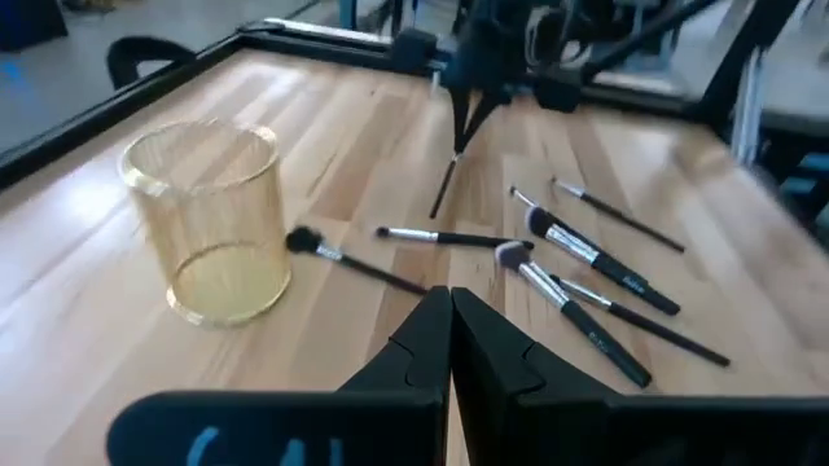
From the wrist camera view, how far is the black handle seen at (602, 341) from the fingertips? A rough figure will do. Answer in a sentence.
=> The gap between the jaw tips and the black handle seen at (602, 341) is about 21 cm.
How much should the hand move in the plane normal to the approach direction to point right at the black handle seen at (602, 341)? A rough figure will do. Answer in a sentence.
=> The sideways and vertical offset from the gripper's axis to the black handle seen at (602, 341) is 11 cm right and 10 cm down.
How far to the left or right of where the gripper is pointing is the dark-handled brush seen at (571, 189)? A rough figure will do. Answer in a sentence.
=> With respect to the gripper tips, the lateral displacement of the dark-handled brush seen at (571, 189) is 15 cm right.
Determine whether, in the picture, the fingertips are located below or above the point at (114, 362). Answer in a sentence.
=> The fingertips appear above the point at (114, 362) in the picture.
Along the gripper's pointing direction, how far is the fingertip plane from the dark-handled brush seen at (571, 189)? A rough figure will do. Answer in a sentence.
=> Looking down the gripper's axis, the fingertips are behind the dark-handled brush seen at (571, 189) by 33 cm.
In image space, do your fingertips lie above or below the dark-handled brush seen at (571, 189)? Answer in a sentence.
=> In the frame, the fingertips are below the dark-handled brush seen at (571, 189).
